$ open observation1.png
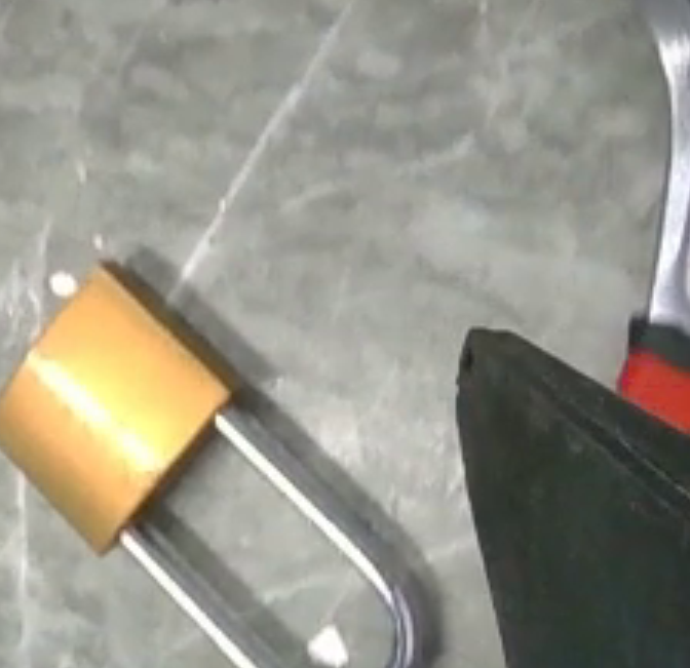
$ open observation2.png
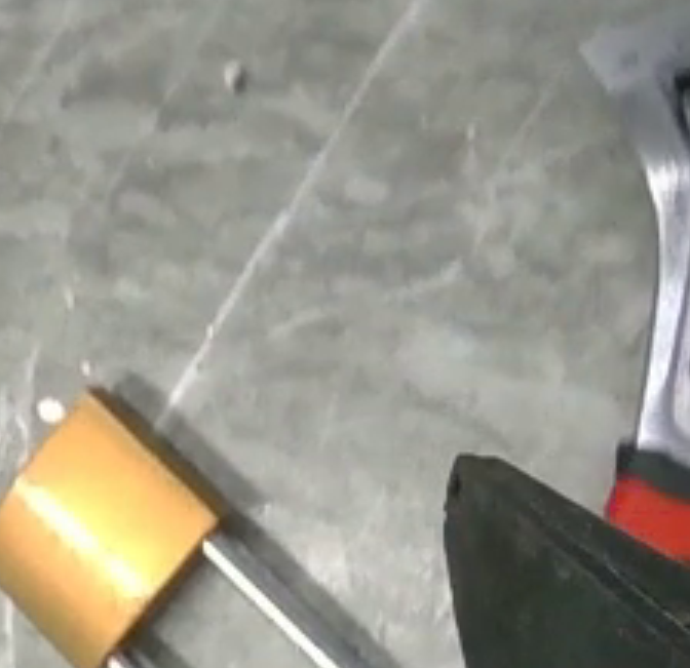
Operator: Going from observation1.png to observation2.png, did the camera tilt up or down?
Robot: up
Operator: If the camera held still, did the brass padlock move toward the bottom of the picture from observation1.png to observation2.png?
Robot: yes
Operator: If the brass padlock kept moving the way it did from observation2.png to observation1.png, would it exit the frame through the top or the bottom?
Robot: the top
